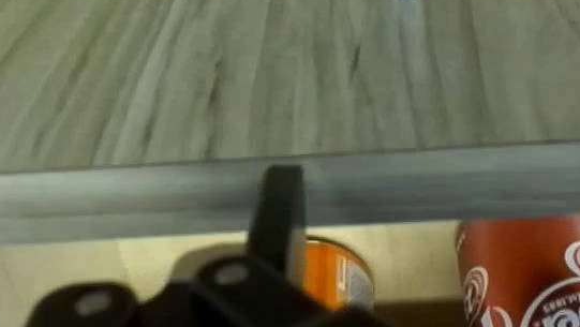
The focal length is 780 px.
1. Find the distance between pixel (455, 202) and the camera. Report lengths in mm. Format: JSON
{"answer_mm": 181}
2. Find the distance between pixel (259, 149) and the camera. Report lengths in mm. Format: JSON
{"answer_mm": 181}
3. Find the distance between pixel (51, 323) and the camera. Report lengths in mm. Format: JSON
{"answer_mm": 107}
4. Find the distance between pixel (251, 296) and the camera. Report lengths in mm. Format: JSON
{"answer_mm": 110}
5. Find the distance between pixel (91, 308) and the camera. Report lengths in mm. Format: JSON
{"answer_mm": 110}
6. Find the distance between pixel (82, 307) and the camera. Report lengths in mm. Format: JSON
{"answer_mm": 110}
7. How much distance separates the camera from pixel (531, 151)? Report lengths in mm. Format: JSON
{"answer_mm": 170}
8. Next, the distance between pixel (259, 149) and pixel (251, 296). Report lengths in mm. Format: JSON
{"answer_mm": 75}
